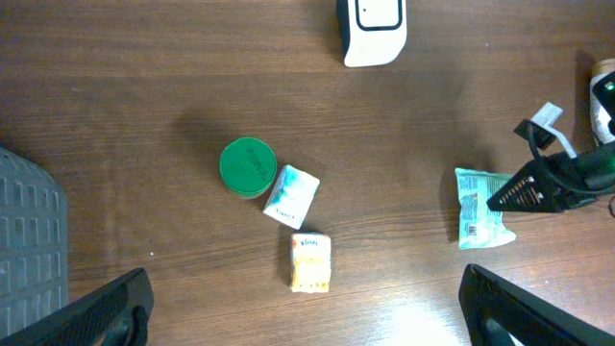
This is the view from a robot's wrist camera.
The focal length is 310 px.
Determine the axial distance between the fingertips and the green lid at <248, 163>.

About 26.0 centimetres, forward only.

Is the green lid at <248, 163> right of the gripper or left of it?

Left!

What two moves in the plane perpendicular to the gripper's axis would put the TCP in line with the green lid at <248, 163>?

It's 6.9 centimetres to the left and 7.7 centimetres down.

